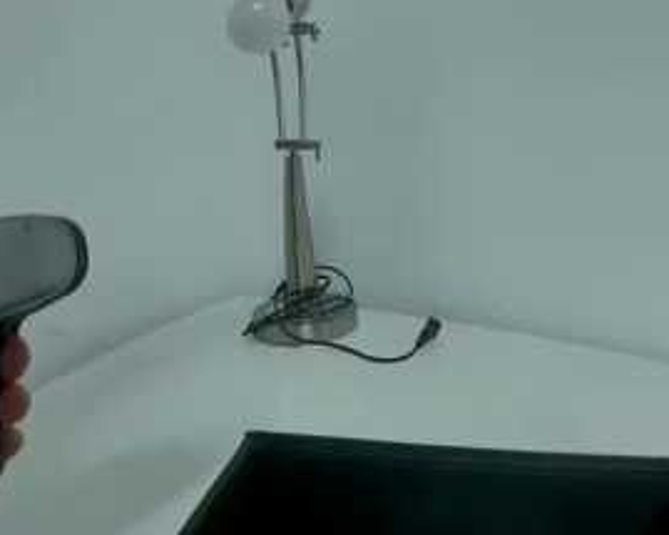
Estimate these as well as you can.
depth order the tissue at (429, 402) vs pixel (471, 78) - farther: not found
estimated depth of the container at (456, 488) (cm): 13
depth of pixel (600, 267) (cm): 42
